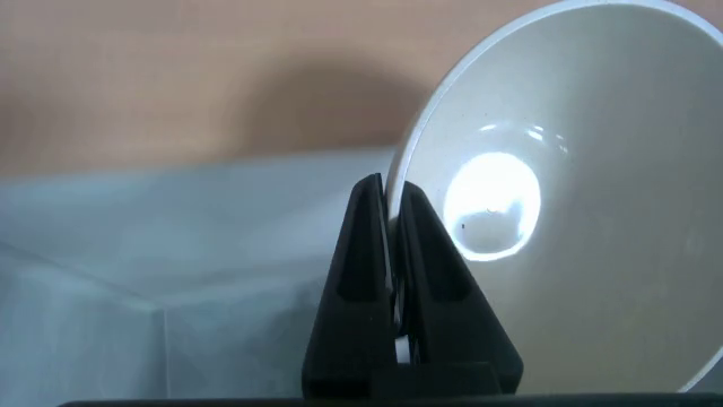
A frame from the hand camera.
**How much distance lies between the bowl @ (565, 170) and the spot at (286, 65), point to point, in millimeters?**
137 mm.

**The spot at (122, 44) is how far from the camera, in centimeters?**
16.7 cm.

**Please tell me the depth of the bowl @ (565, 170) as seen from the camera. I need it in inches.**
5.9 in.

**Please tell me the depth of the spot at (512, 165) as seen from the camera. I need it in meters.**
0.152 m.

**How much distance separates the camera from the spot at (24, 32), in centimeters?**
15.9 cm.

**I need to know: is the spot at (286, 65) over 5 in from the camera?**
Yes.

